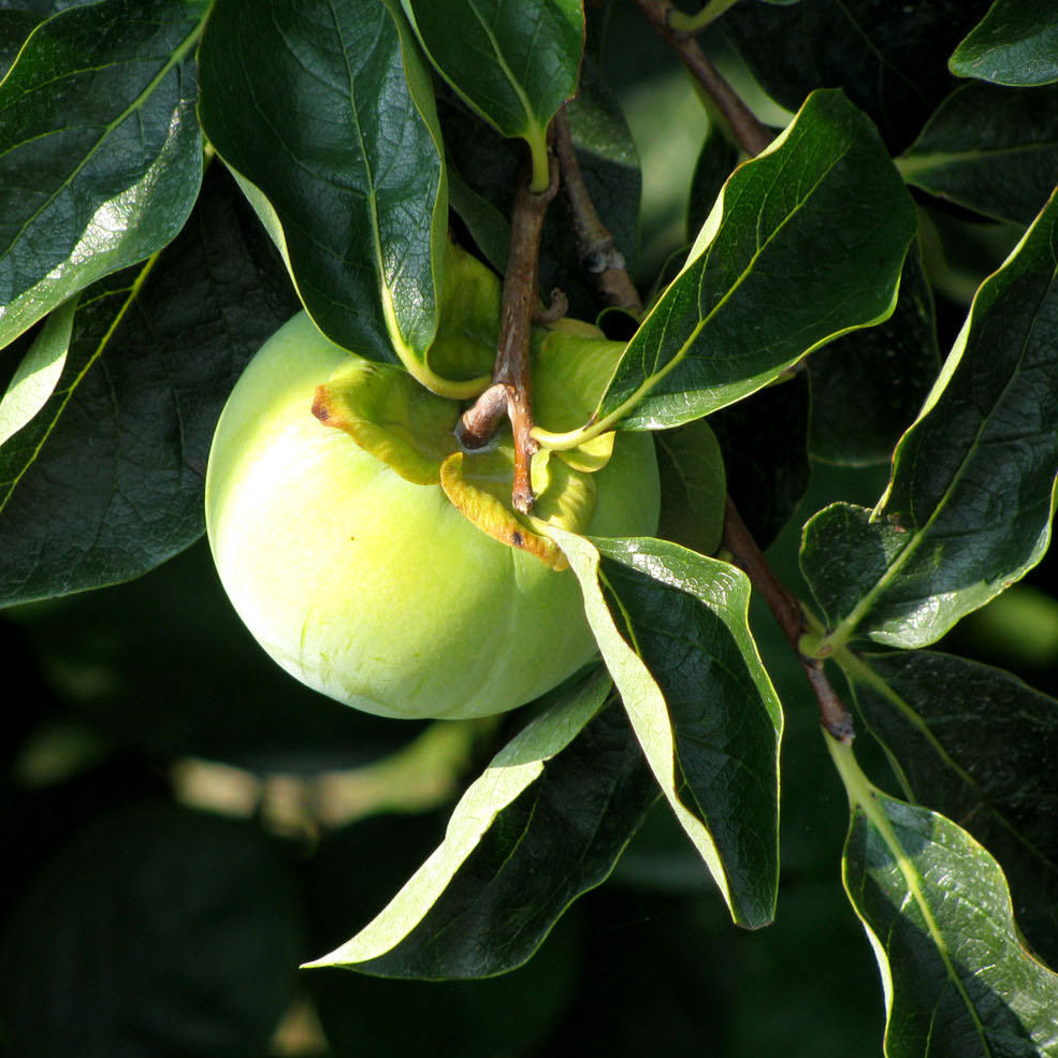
### Could you tell me the width of the unripe green persimmon located at (387, 554)? (in cm) No need to be exact. Just the number.
6

### How far do you reckon the glossy leaf located at (995, 423) is from the fruit stem located at (516, 334)? (in cm) No need to be exact. Just the number.
7

